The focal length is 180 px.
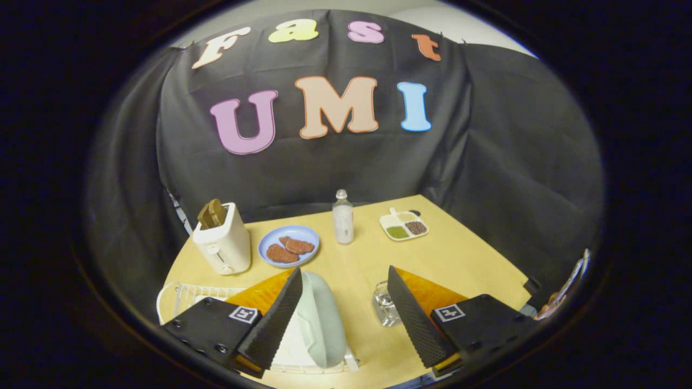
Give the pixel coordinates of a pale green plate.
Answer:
(321,318)

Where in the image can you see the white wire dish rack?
(184, 297)

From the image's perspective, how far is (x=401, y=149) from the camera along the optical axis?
0.900 meters

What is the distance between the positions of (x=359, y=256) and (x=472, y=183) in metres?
1.012

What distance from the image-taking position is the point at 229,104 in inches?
20.07

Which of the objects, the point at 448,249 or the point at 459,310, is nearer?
the point at 459,310

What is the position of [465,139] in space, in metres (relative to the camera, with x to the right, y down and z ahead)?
(0.810, -0.500, 0.975)

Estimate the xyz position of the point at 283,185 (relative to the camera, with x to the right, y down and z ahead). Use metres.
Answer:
(-0.322, -0.093, 0.811)

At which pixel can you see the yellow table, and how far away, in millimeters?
[459,259], 478 millimeters

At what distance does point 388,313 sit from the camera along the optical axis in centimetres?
26.7

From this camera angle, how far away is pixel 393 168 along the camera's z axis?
93.3 centimetres

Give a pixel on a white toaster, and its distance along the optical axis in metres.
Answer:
[223, 243], 0.352 metres

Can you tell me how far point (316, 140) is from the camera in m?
0.754

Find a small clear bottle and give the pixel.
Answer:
(343,218)

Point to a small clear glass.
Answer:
(385,305)

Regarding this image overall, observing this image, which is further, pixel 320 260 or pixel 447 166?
pixel 447 166

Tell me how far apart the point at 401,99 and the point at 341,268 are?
941mm

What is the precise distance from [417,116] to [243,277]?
1143 mm

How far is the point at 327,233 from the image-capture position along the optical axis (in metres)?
0.643

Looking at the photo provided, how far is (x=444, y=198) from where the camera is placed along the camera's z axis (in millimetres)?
1087

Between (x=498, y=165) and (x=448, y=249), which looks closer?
(x=448, y=249)

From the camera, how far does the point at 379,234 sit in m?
0.638

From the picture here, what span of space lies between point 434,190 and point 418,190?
0.137 metres
